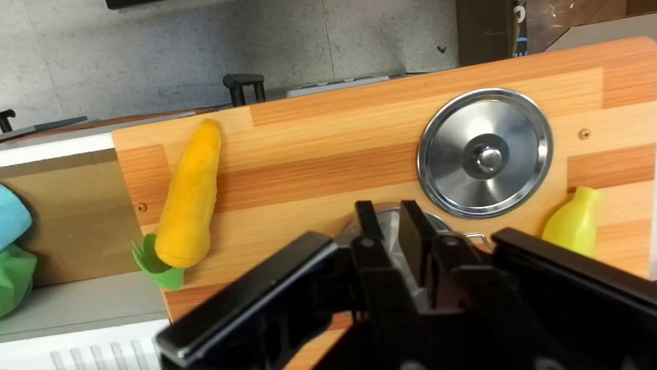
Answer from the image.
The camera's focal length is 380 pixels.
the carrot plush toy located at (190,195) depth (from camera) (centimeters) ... 26
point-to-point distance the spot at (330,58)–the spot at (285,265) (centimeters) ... 76
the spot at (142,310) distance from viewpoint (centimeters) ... 34
